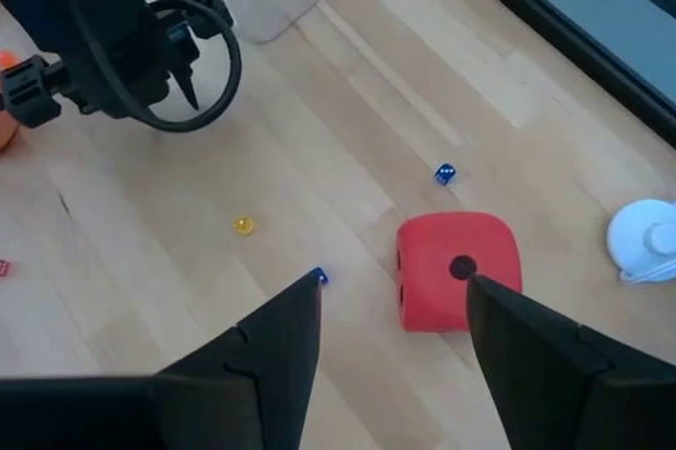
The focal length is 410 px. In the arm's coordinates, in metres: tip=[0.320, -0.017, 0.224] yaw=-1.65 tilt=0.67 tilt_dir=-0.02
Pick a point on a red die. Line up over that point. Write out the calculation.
Red die: pixel (451, 271)
Spot straight below the gripper: (386, 334)
Offset right in the image ≈ 0.042 m
Offset up in the image ≈ 0.036 m
Image right, in the arm's axes = (cos(yaw), sin(yaw)) = (cos(-1.65), sin(-1.65)) = (-0.079, -0.997)
Image up, in the arm's axes = (-sin(yaw), cos(yaw)) = (0.997, -0.079)
Move = offset right × image right + offset up × image up = 0.042 × (-0.079, -0.997) + 0.036 × (0.997, -0.079) = (0.033, -0.045) m
Goal = tip + move = (0.320, -0.017) + (0.033, -0.045) = (0.353, -0.062) m
Distance to move = √(0.033² + (-0.045)²) = 0.056 m
Lined up before the move (within 0.02 m)? 0.056 ≥ 0.02, so no
